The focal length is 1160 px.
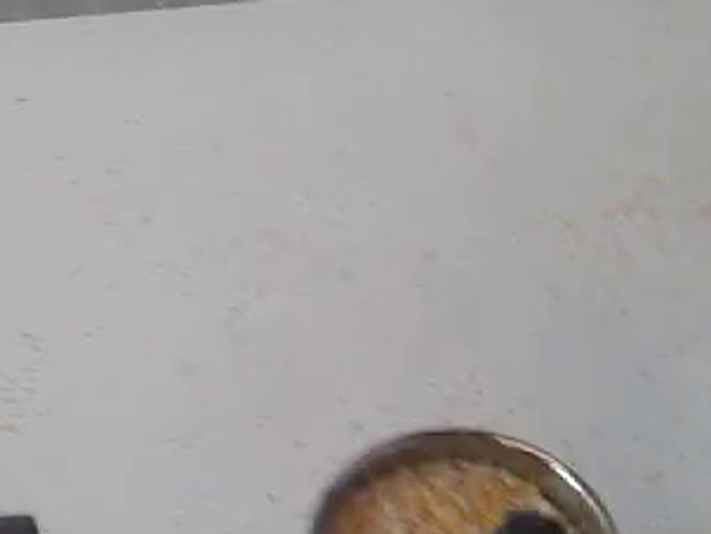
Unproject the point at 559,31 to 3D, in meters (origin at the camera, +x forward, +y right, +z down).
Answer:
(0.598, 0.101, -0.118)

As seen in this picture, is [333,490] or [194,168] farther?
[194,168]

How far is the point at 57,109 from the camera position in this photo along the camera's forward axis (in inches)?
21.10

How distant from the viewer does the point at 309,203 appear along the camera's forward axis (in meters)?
0.479

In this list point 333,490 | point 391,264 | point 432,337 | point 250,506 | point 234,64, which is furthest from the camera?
point 234,64

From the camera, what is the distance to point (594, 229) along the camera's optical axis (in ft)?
1.544

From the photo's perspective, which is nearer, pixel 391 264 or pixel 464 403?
pixel 464 403

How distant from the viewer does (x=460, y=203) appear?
1.579 ft

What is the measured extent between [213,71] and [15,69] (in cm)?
9.9

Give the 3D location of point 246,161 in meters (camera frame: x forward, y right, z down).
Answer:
(0.503, -0.048, -0.046)

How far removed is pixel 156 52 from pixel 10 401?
24.9 cm

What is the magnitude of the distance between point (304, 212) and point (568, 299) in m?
0.111

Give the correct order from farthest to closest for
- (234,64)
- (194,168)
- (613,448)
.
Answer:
(234,64), (194,168), (613,448)

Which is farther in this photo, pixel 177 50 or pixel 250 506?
pixel 177 50

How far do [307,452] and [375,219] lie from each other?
0.129m

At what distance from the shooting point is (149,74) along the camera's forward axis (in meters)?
0.563

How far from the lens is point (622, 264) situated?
455 millimetres

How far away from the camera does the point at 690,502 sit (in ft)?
1.199

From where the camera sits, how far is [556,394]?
398 mm

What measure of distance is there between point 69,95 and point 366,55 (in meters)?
0.146

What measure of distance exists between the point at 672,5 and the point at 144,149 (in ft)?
0.958

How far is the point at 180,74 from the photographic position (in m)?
0.563

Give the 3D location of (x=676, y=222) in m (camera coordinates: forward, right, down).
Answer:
(0.477, 0.127, -0.018)
